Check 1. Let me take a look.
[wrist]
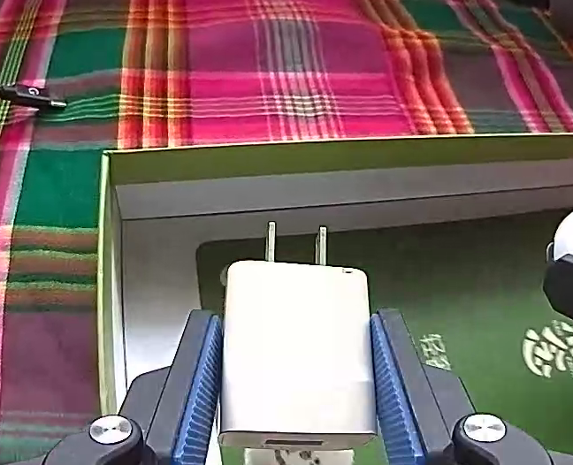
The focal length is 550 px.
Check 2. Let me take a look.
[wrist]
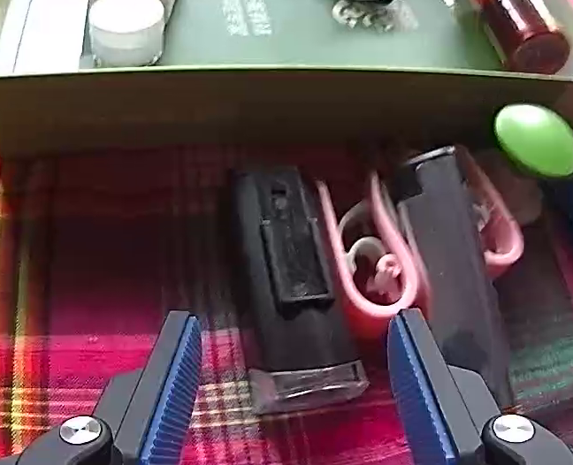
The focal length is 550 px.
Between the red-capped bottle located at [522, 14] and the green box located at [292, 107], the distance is 0.122 m.
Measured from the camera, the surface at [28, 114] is 0.144 m away.
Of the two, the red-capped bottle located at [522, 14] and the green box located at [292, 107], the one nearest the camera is the green box.
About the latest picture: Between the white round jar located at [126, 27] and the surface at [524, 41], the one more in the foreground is the white round jar located at [126, 27].
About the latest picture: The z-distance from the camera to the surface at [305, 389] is 0.125 m.
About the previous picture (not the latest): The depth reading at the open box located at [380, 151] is 0.179 m.
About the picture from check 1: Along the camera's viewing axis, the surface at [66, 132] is 0.204 m out.
